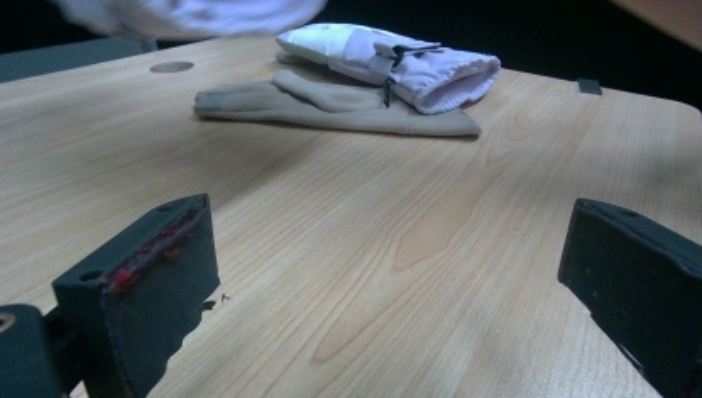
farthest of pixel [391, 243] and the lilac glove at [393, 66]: lilac glove at [393, 66]
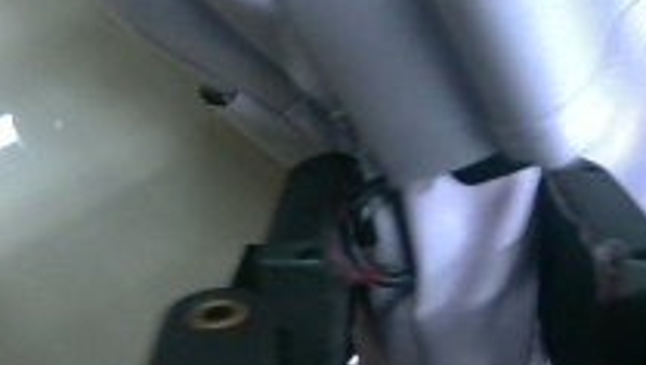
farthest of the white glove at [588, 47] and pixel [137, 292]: pixel [137, 292]
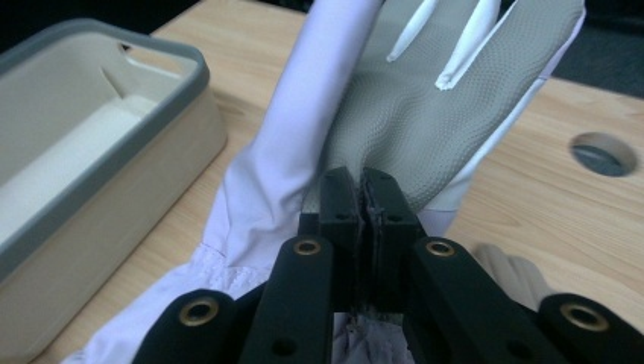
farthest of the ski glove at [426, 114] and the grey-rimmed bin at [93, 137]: grey-rimmed bin
